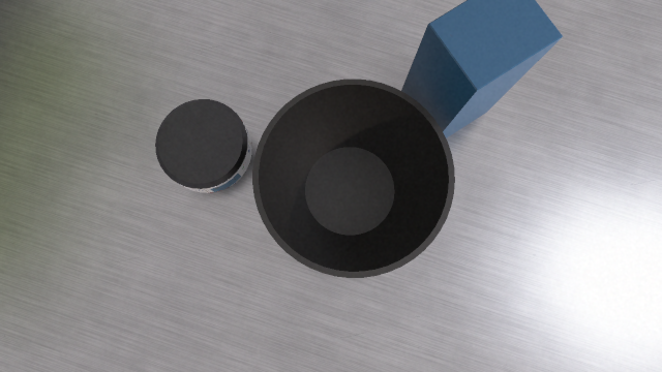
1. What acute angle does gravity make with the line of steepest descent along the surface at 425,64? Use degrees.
0°
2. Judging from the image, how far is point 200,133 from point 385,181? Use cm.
18 centimeters
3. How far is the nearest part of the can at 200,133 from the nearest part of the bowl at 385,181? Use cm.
3 centimeters
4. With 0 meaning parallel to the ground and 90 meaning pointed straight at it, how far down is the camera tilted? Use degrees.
81°
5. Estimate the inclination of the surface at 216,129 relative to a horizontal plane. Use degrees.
0°
